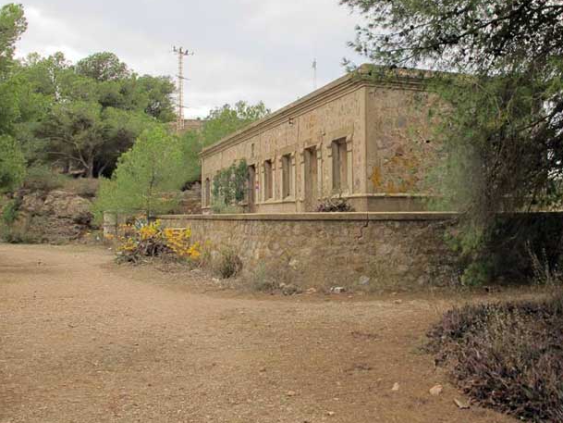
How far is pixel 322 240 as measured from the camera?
1098 centimetres

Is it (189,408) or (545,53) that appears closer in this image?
(189,408)

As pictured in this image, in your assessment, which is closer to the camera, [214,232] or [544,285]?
[544,285]

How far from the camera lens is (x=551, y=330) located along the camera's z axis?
541cm

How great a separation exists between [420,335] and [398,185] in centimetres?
760

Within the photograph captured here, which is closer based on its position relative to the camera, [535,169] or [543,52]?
[543,52]

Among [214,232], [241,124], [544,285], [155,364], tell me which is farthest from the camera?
[241,124]

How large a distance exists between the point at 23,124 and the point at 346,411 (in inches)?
1074

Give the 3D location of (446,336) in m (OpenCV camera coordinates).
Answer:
(1.67, 1.26, 6.08)

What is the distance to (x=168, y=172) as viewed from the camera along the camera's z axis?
2632 centimetres

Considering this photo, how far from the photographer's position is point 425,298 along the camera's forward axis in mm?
9814

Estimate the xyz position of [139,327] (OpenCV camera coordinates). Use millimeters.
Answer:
(-1745, 1417, 7614)

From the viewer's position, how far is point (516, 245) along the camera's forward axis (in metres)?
9.63

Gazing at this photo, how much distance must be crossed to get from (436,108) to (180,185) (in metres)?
25.6

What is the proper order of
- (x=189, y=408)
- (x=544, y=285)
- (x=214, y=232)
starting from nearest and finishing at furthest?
1. (x=189, y=408)
2. (x=544, y=285)
3. (x=214, y=232)

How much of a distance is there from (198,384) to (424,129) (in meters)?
9.83

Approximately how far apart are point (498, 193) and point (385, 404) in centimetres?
385

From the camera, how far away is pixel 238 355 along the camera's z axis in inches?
241

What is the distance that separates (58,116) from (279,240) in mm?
32413

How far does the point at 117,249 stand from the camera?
61.1 ft

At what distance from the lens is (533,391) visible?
4.22m

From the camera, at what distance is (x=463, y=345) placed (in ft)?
18.2

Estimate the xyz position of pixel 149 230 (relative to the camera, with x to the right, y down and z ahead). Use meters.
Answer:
(-3.73, 0.51, 17.37)
